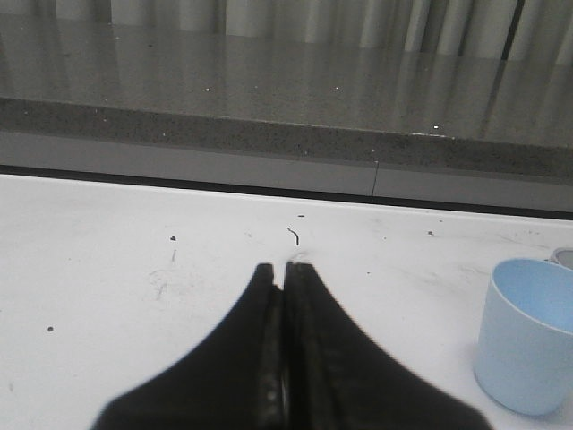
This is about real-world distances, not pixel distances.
**Between the spot at pixel (415, 366) and the spot at pixel (98, 14), what's the distance?**
Measured in 3D, the distance from the spot at pixel (415, 366) to the spot at pixel (98, 14) is 114.1 centimeters.

**The spot at pixel (312, 413) is how far from the camera?**
The spot at pixel (312, 413) sits 6.6 centimeters from the camera.

**Guess how far the spot at pixel (415, 366) is from the lens.**
Seen from the camera, the spot at pixel (415, 366) lies at a depth of 32.6 centimeters.

**Between the spot at pixel (4, 227) and the spot at pixel (229, 344), which is at greater depth?**
Of the spot at pixel (4, 227) and the spot at pixel (229, 344), the one farther from the camera is the spot at pixel (4, 227).

**Which sits in front relative to the camera, the spot at pixel (55, 317) or the spot at pixel (125, 219)?**
When the spot at pixel (55, 317) and the spot at pixel (125, 219) are compared by distance to the camera, the closer is the spot at pixel (55, 317).

